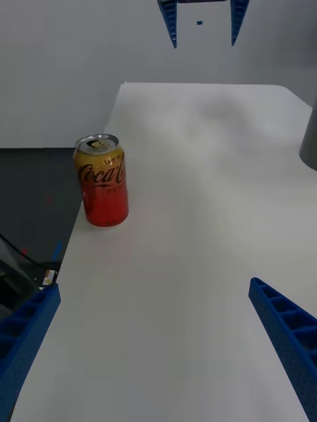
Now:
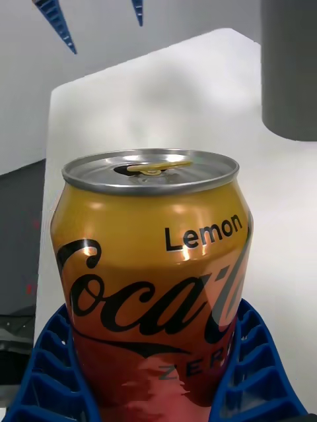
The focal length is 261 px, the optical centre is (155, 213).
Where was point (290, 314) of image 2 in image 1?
[295, 286]
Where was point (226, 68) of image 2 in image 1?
[277, 114]
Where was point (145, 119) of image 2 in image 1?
[200, 127]
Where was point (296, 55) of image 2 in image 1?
out of view
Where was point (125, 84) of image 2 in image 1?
[187, 99]
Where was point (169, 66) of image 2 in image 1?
[228, 98]
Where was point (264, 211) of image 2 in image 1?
[288, 215]
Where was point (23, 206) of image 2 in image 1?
[43, 183]
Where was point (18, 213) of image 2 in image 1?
[36, 188]
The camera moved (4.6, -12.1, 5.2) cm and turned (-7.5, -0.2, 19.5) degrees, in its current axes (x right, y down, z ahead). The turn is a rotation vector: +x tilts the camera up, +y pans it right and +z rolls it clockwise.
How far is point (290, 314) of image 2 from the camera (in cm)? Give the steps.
Same point in image 1: (295, 286)
Lens distortion: small
Corrected for the turn = (295, 286) rotated by (7.5, 0.2, -19.5) degrees = (304, 201)
Disparity in y = 201 - 314 = -113 px
Pixels from centre = 201 - 213 = -12 px
Depth = (focal length * move down - pixels from centre * move ahead) / disparity = (261 * (-12.1) - (-12) * 5.2) / (-113) = (-3158.1 - (-62.4)) / (-113) = -3095.7 / (-113) = 27.4 cm
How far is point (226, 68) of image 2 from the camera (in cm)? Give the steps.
Same point in image 1: (277, 114)
Lens distortion: small
Corrected for the turn = (277, 114) rotated by (7.5, 0.2, -19.5) degrees = (238, 34)
Disparity in y = 34 - 68 = -34 px
Pixels from centre = 34 - 213 = -179 px
Depth = (focal length * move down - pixels from centre * move ahead) / disparity = (261 * (-12.1) - (-179) * 5.2) / (-34) = (-3158.1 - (-930.8)) / (-34) = -2227.3 / (-34) = 65.5 cm
